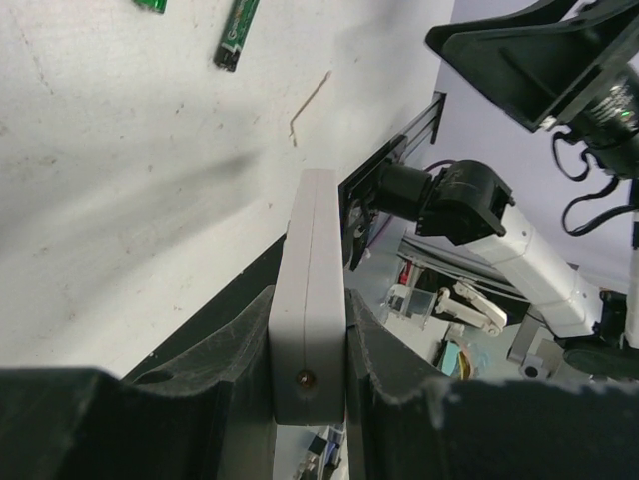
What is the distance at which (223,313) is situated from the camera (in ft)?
1.006

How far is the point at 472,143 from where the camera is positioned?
2.503 feet

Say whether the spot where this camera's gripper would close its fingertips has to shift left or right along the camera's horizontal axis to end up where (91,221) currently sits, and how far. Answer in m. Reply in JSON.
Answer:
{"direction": "left", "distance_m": 0.092}

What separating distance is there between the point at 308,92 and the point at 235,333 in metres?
0.243

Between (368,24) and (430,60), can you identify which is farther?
(430,60)

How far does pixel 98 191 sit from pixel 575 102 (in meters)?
0.292

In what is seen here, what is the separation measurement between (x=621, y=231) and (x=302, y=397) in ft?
2.610

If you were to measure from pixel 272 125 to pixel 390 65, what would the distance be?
0.741 ft

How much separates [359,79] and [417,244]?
54.4cm

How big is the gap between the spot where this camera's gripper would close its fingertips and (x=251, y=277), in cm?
18.3

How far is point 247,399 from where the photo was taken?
0.084 meters

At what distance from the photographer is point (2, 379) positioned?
0.112ft

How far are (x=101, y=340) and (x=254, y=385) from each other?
0.146 m

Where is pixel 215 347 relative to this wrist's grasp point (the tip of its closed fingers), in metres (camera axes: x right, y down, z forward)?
(-0.020, 0.004, -0.058)

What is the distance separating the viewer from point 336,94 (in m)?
0.353

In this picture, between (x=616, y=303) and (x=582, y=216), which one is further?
(x=582, y=216)

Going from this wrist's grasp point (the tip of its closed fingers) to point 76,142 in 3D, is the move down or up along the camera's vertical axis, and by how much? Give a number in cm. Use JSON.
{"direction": "up", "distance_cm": 5.5}

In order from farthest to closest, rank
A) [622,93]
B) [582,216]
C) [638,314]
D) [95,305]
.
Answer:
[582,216]
[638,314]
[622,93]
[95,305]

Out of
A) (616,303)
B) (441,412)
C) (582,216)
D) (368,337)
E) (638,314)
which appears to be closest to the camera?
(441,412)

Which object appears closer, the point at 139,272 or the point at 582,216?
the point at 139,272

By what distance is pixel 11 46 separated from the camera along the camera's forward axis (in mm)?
131

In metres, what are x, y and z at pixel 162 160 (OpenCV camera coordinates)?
(-0.073, -0.037, 0.203)

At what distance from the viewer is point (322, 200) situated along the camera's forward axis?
18.7cm

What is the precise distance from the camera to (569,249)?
770mm

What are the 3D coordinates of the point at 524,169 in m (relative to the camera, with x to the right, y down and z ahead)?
(0.355, -0.122, 0.738)

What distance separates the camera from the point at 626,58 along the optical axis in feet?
0.890

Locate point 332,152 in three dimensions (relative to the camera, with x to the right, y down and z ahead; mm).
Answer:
(12, -78, 386)
